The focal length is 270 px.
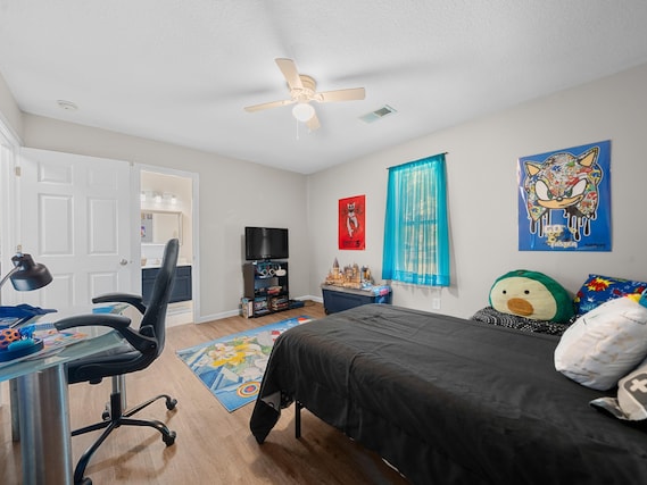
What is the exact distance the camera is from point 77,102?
2.65 m

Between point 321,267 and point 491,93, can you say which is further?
point 321,267

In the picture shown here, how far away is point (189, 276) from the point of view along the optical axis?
16.0 ft

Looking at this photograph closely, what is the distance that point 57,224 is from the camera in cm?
282

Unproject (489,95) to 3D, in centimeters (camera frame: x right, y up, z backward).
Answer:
(160, 141, -254)

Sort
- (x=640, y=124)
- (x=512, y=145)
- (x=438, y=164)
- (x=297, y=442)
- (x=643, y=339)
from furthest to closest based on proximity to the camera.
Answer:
(x=438, y=164) > (x=512, y=145) > (x=640, y=124) > (x=297, y=442) > (x=643, y=339)

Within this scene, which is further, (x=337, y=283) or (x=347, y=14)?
(x=337, y=283)

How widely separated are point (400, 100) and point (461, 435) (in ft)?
8.84

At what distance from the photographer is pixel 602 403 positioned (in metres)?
0.83

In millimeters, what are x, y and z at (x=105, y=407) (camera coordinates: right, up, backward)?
(-1586, -1200, -1972)

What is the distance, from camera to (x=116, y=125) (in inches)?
124

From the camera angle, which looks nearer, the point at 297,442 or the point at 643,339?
the point at 643,339

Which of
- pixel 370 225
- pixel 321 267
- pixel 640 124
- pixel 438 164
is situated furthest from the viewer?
pixel 321 267

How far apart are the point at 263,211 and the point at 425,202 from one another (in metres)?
2.68

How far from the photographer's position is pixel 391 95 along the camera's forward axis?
254 cm

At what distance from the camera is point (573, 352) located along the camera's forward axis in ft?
3.31

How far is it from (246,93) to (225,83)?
20cm

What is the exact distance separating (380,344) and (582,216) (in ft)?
7.79

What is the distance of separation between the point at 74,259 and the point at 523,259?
15.4 ft

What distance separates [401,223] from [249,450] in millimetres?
3014

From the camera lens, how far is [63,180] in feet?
9.42

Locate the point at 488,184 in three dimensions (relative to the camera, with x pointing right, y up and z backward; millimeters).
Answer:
(1835, 644, -2941)

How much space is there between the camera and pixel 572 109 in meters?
2.41
